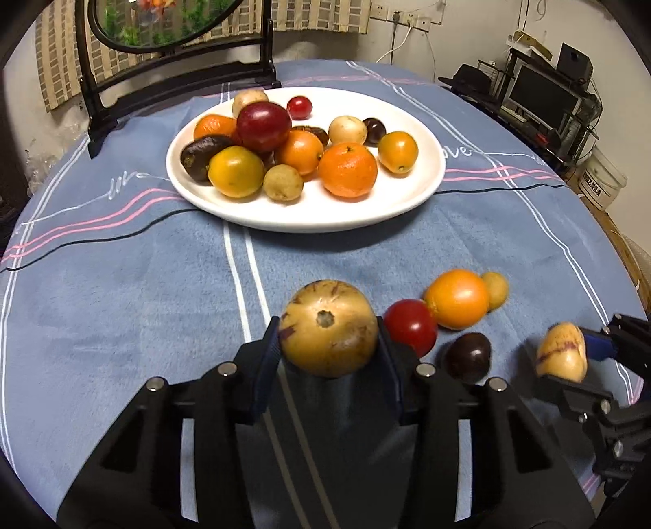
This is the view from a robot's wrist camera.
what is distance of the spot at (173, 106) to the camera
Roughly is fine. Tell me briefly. Depth: 33cm.
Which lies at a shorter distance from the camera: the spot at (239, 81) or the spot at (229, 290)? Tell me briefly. The spot at (229, 290) is in front.
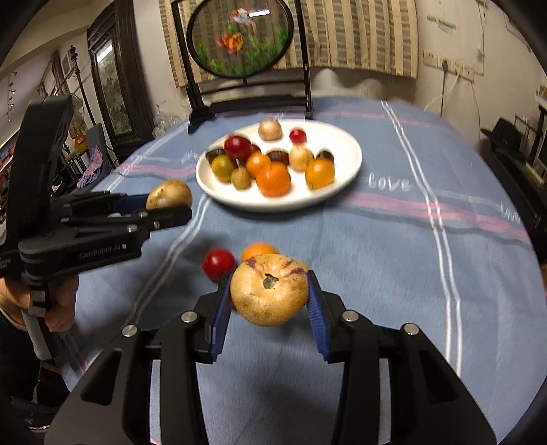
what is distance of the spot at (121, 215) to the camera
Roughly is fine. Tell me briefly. Depth: 16cm.
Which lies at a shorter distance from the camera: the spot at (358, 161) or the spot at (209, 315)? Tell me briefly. The spot at (209, 315) is in front.
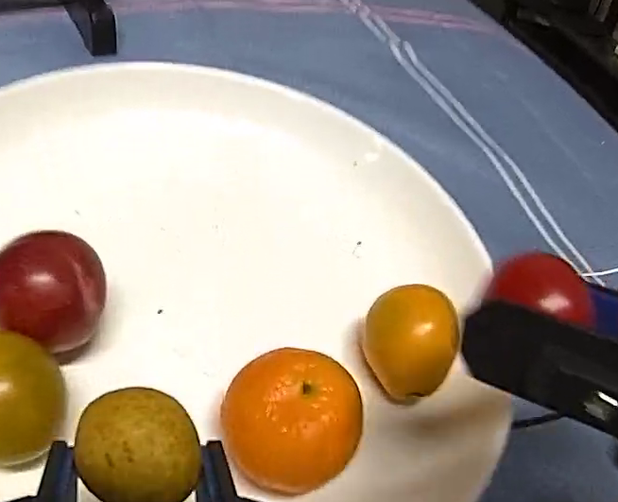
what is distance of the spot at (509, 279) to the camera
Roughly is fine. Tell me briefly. Depth: 13cm.
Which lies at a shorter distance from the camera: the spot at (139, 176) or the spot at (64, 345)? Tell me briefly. The spot at (64, 345) is in front.
